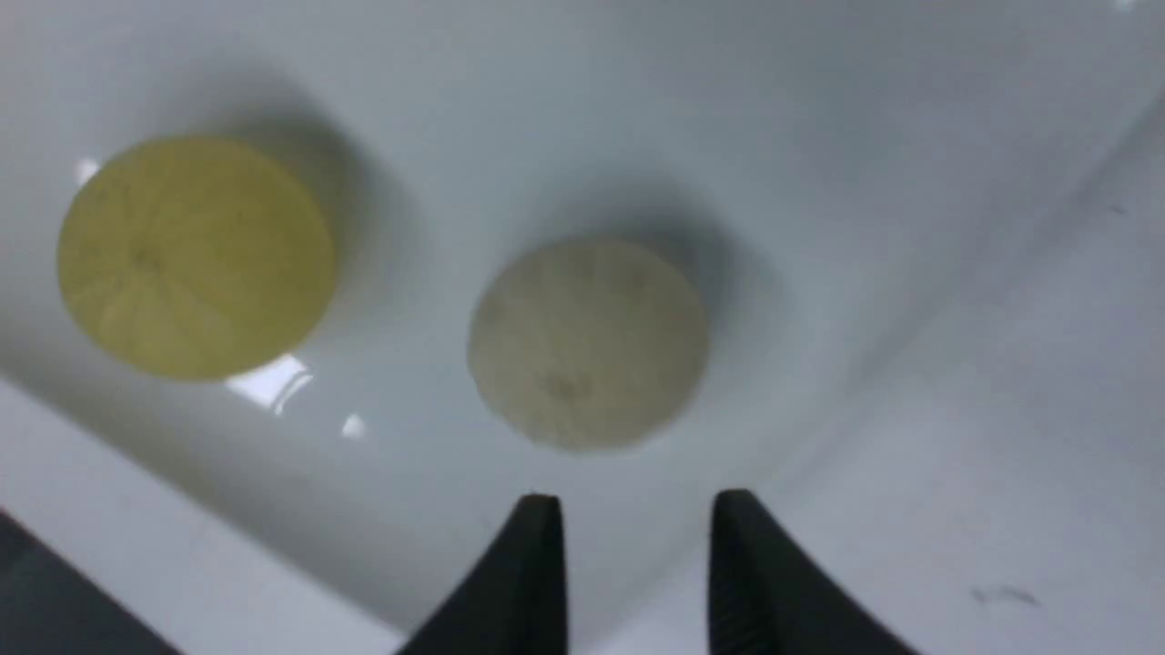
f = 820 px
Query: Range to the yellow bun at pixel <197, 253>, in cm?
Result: Close to 18.9 cm.
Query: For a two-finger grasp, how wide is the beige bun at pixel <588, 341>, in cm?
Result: Around 5.8 cm, I'd say.
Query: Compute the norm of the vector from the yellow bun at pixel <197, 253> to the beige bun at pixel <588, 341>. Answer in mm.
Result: I'd say 91 mm.
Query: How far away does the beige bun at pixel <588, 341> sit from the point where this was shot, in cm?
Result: About 18.6 cm.
